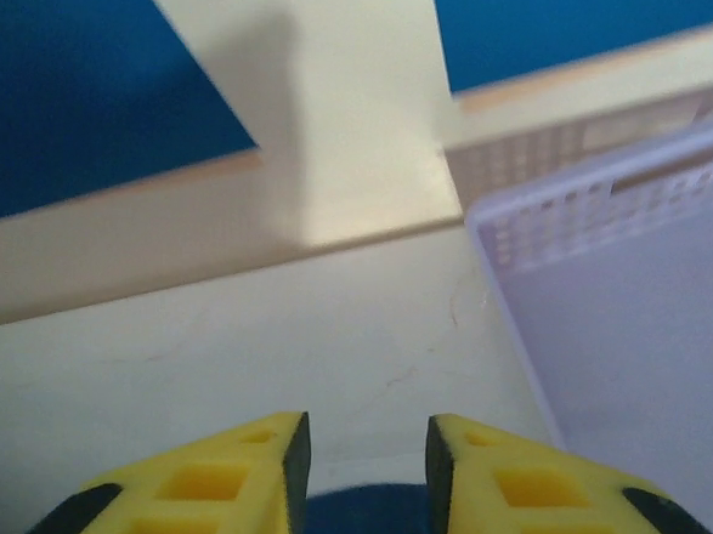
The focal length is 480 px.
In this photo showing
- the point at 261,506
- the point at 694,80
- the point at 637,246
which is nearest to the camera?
the point at 261,506

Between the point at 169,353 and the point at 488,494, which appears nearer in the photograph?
the point at 488,494

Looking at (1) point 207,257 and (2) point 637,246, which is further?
(1) point 207,257

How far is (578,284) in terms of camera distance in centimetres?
32.5

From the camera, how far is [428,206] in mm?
371

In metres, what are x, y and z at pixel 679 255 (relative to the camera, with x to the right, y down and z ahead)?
(0.216, -0.008, 0.313)

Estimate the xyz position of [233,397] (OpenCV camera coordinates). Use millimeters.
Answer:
(-95, 101, 371)

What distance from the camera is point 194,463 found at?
71mm

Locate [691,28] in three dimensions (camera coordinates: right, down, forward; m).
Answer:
(0.176, -0.125, 0.246)

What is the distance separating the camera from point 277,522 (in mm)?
67

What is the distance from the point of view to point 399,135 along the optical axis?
301 mm

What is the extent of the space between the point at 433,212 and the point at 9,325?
17.22 inches

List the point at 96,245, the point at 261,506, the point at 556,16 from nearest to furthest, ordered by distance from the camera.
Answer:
1. the point at 261,506
2. the point at 556,16
3. the point at 96,245

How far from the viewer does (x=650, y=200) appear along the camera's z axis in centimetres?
30.3

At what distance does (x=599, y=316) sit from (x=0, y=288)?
19.78 inches

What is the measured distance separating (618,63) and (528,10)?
7.0 centimetres

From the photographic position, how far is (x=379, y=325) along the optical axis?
0.36 meters

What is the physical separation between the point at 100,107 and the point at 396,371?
0.25 metres

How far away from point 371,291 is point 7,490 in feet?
1.12

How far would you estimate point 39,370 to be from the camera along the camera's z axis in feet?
1.45

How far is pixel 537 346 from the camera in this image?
0.32 meters

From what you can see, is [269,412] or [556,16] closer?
[556,16]

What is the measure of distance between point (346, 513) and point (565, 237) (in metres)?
0.23
